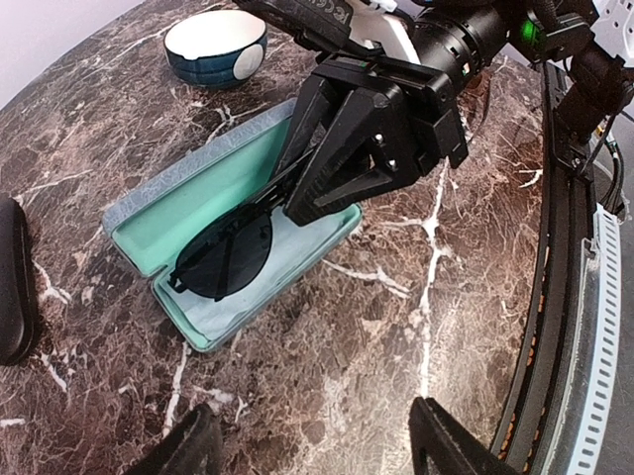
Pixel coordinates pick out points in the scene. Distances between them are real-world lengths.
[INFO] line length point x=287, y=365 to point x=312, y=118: 16 centimetres
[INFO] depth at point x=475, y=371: 22 centimetres
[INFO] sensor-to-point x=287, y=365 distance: 22 centimetres
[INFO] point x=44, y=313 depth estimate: 22 centimetres
